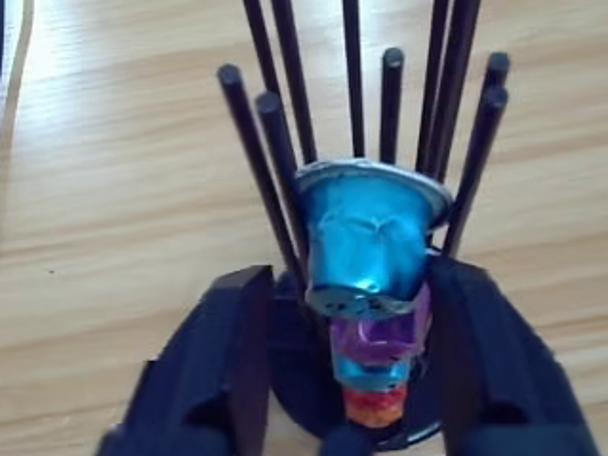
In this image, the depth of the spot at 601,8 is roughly 35.1 cm.
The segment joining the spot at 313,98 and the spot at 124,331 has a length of 16.9 cm.
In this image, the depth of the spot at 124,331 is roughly 29.0 cm.
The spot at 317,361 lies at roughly 25.8 cm from the camera.
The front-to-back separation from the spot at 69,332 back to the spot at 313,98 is 5.2 cm.
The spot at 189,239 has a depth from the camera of 31.1 cm.
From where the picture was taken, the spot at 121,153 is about 34.1 cm away.
